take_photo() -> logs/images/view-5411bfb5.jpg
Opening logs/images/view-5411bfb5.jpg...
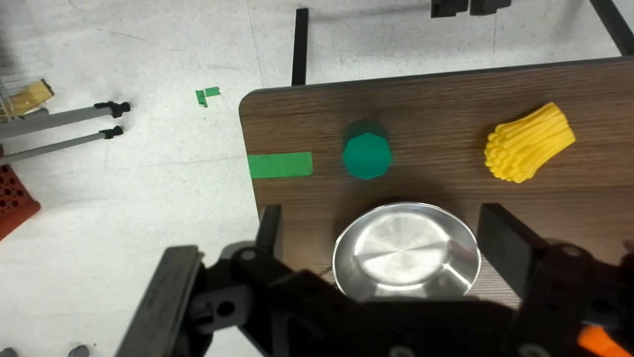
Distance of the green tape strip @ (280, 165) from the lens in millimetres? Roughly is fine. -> 344 millimetres
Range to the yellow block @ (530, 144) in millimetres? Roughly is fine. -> 282 millimetres
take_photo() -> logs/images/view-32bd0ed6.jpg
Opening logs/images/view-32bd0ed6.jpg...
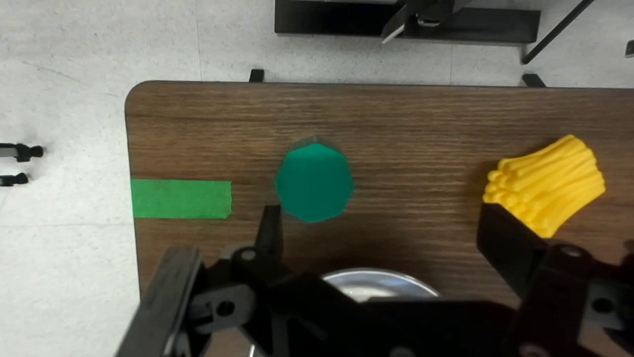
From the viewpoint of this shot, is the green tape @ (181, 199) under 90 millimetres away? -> No
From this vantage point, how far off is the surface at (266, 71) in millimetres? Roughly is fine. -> 865 millimetres
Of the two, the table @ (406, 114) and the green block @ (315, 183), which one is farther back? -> The table
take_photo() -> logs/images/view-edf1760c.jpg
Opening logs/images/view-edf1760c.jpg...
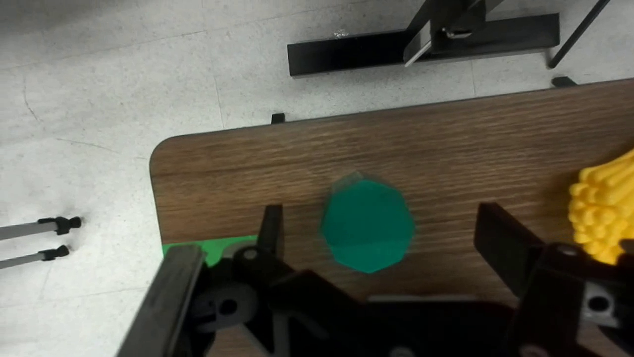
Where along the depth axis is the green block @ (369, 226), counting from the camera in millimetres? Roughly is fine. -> 145 millimetres
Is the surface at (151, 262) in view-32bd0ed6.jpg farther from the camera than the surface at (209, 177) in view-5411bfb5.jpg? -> No
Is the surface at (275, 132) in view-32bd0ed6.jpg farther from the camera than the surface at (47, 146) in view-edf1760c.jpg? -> No
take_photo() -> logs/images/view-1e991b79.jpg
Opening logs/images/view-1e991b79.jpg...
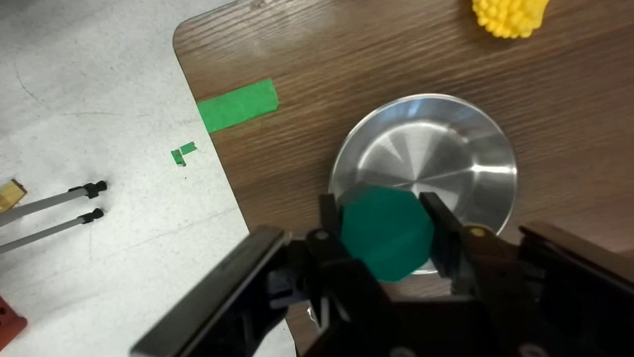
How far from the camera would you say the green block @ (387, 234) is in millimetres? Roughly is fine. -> 155 millimetres
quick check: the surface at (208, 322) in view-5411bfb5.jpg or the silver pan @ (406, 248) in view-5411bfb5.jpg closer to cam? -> The surface at (208, 322) in view-5411bfb5.jpg
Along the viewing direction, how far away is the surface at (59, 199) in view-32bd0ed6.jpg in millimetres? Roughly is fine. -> 943 millimetres
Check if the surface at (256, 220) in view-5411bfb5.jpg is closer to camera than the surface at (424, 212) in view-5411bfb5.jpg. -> No
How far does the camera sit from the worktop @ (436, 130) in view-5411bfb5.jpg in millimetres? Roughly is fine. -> 315 millimetres
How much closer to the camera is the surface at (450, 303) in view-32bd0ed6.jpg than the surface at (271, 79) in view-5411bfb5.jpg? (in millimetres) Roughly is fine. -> 907 millimetres
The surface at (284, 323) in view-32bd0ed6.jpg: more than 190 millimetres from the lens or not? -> No
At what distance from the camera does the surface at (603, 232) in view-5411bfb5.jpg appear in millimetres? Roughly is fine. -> 343 millimetres
